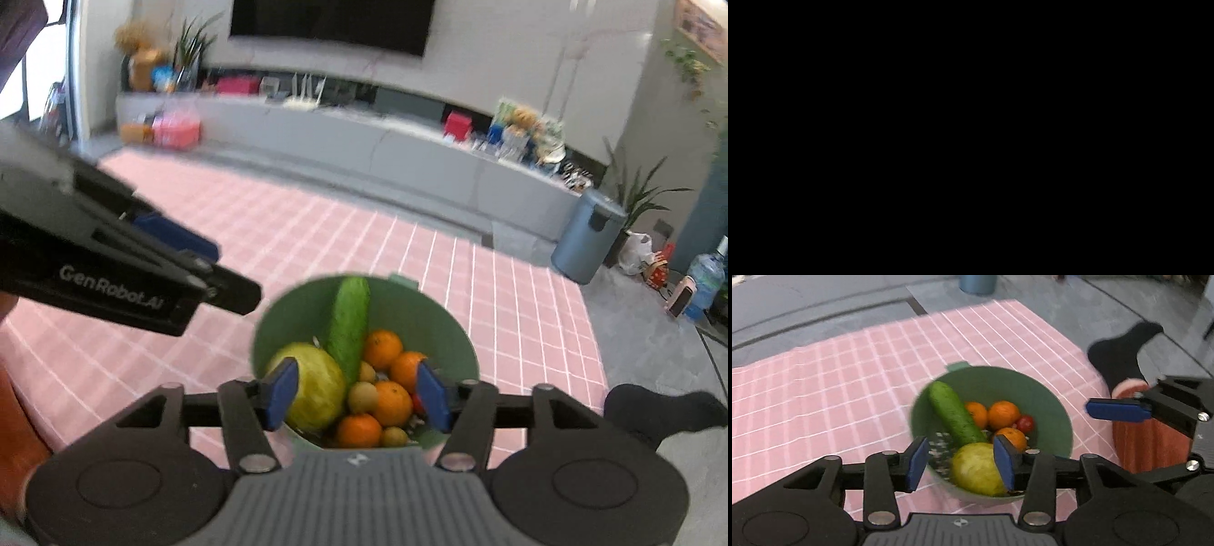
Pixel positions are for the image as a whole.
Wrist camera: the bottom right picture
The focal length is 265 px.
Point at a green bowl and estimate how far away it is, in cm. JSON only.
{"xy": [1051, 411], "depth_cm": 33.6}
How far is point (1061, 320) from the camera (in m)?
1.503
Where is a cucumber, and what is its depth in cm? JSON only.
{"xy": [955, 416], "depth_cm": 31.1}
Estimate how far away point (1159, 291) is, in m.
2.360
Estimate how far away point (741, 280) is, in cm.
113.4
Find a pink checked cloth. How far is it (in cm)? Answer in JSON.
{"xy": [818, 390], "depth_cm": 42.3}
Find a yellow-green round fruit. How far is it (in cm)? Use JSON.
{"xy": [977, 470], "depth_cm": 24.2}
